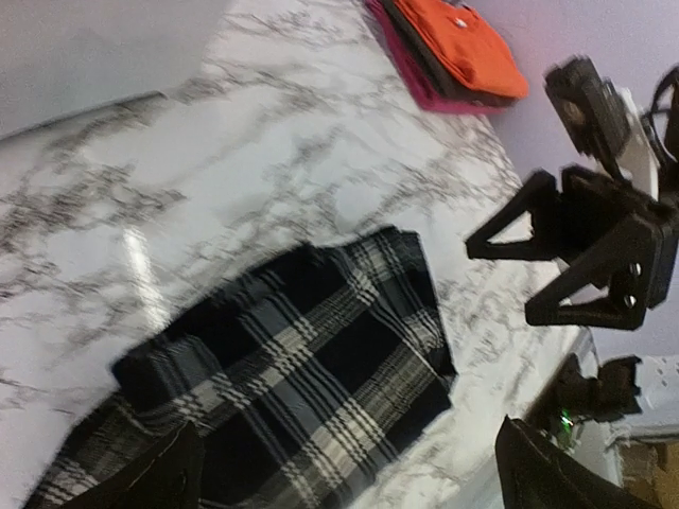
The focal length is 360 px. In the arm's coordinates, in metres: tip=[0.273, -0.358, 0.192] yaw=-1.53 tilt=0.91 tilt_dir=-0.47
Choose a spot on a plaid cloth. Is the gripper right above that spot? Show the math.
Plaid cloth: at (310, 368)
Going straight down, the gripper lands at: (241, 412)
Gap right in the image ≈ 0.052 m
Gap up in the image ≈ 0.028 m
Image right, in the arm's axes = (cos(yaw), sin(yaw)) = (cos(-1.53), sin(-1.53)) = (0.041, -0.999)
Image up, in the arm's axes = (-sin(yaw), cos(yaw)) = (0.999, 0.041)
Move = gap right * image right + gap up * image up = 0.052 * (0.041, -0.999) + 0.028 * (0.999, 0.041) = (0.030, -0.051) m
Target = tip + move = (0.273, -0.358) + (0.030, -0.051) = (0.303, -0.409) m
Length of the move = sqrt(0.030^2 + (-0.051)^2) = 0.059 m
Lined up (within 0.02 m)? 0.059 >= 0.02, so no
